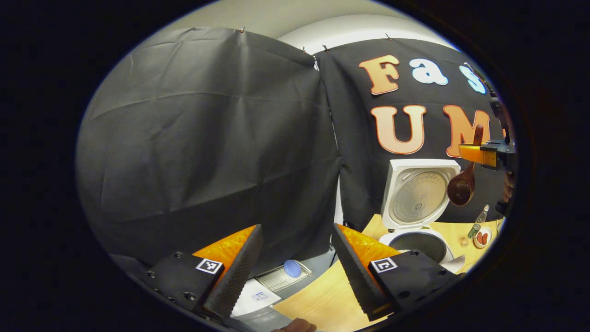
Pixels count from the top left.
The estimated depth of the surface at <220, 194> from the camera is 0.45 m.
The estimated depth of the surface at <315, 217> from the camera is 0.94 m.
From the camera, the surface at <313, 246> is more distant than the surface at <230, 95> by 0.66 m.
The surface at <313, 246> and the surface at <230, 95> sit about 1.35 m from each other.
The camera's distance to the surface at <315, 257> comes out to 1.27 m.
